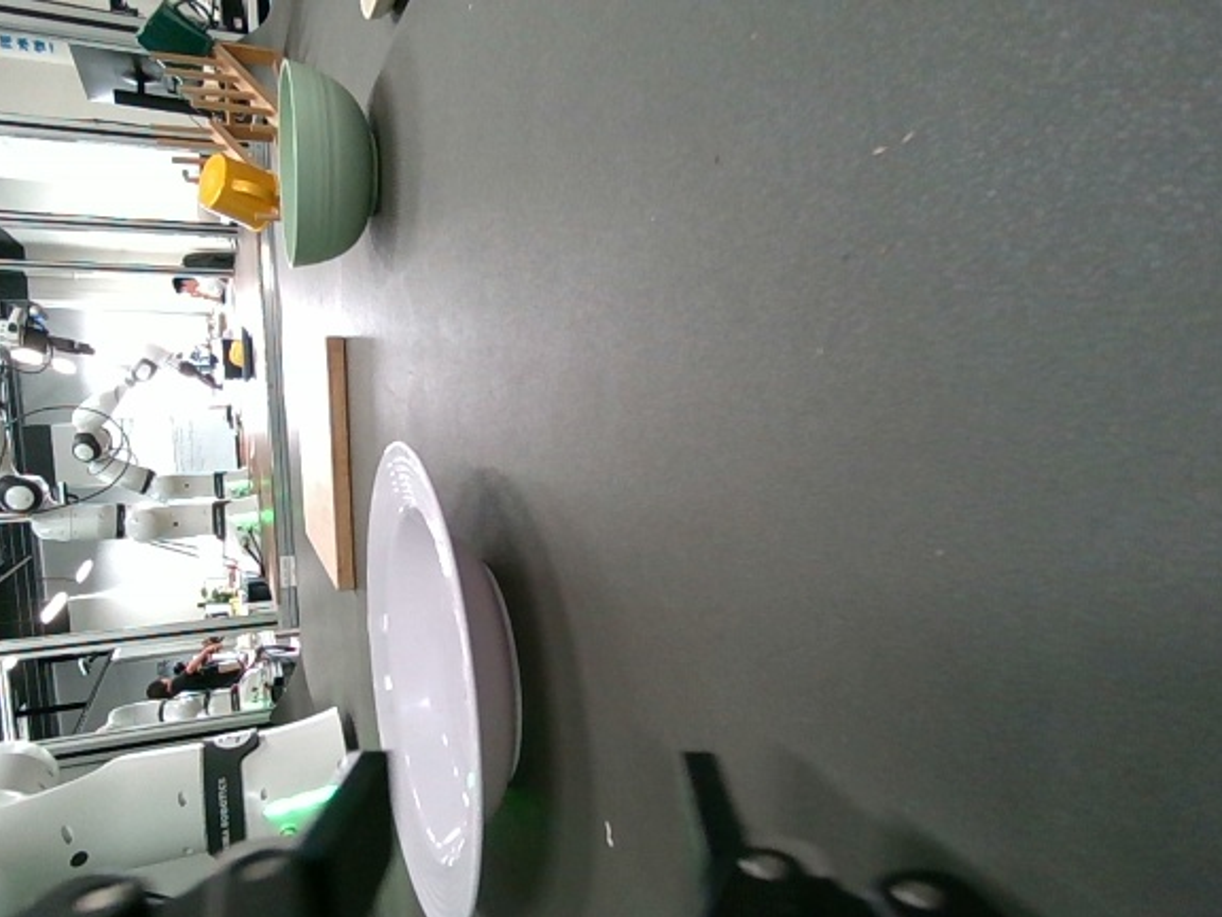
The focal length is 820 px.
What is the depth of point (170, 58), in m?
1.046
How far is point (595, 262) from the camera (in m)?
0.250
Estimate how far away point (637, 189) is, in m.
0.223
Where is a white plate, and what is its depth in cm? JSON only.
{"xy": [442, 648], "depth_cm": 41.6}
